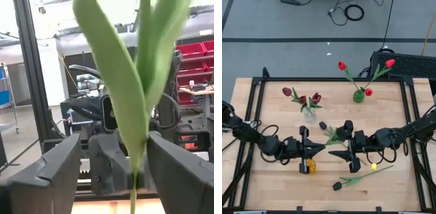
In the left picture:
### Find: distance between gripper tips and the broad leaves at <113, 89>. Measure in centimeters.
3.8 centimeters

